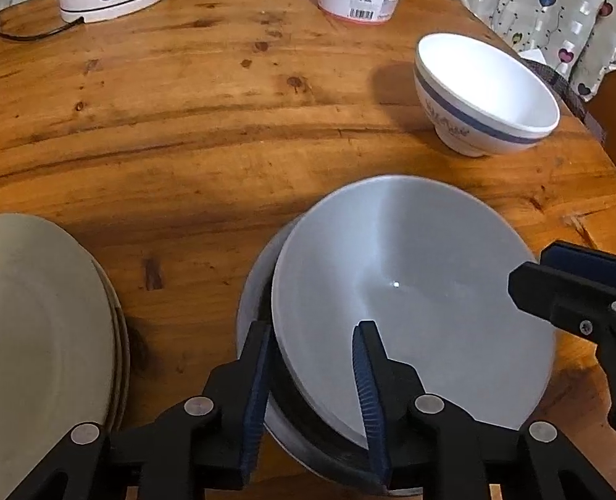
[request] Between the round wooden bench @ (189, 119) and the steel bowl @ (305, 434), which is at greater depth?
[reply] the round wooden bench
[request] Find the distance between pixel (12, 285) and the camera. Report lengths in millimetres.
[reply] 140 millimetres
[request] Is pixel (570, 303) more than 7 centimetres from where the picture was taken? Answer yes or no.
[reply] yes
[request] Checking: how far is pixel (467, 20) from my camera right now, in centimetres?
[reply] 43.2 centimetres
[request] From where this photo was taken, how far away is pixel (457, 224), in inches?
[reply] 6.2 inches
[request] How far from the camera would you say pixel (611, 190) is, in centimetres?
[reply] 27.6 centimetres
